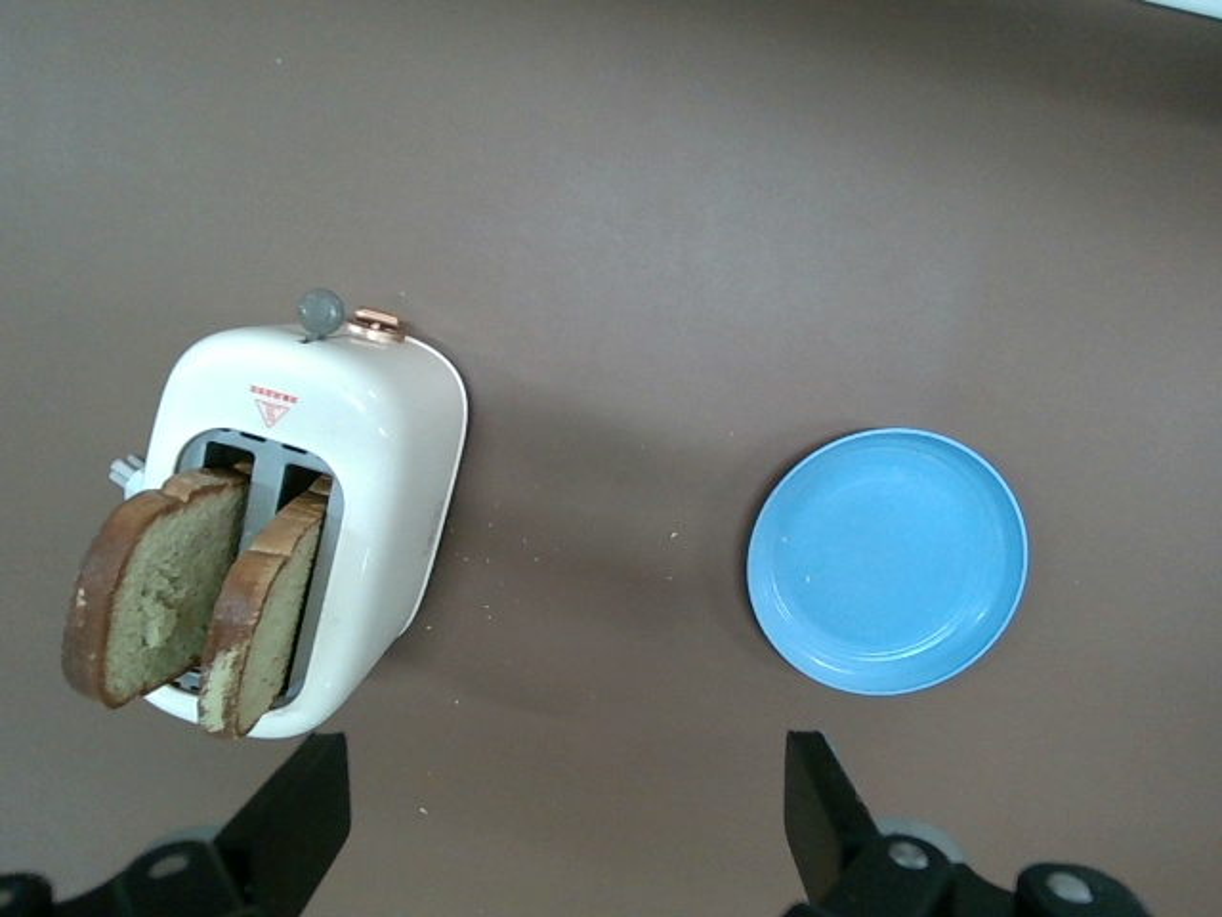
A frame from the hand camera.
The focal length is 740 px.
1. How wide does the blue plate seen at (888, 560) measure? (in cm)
20 centimeters
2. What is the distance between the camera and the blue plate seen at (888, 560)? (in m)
0.54 meters
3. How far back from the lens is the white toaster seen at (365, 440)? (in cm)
37 centimeters
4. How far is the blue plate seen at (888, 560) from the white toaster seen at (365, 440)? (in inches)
15 inches
